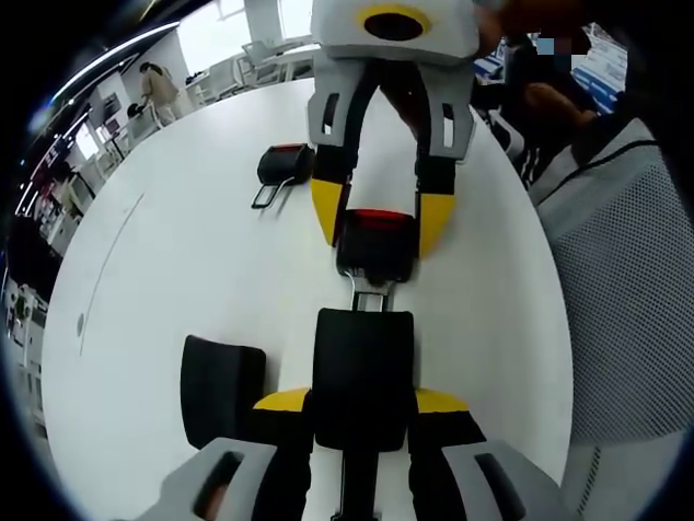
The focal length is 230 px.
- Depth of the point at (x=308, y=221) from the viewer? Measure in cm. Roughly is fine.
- 19 cm
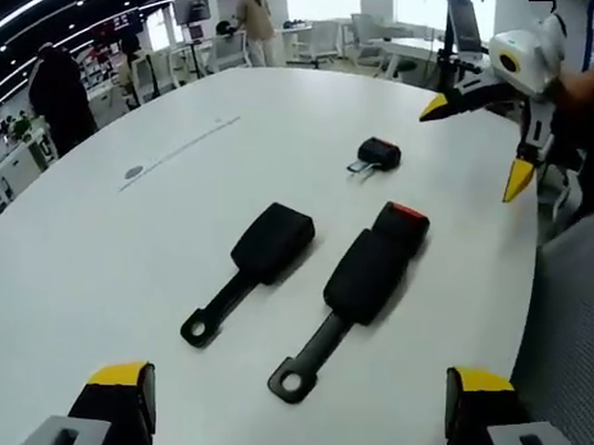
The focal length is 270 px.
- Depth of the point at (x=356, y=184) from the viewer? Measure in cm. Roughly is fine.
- 33 cm
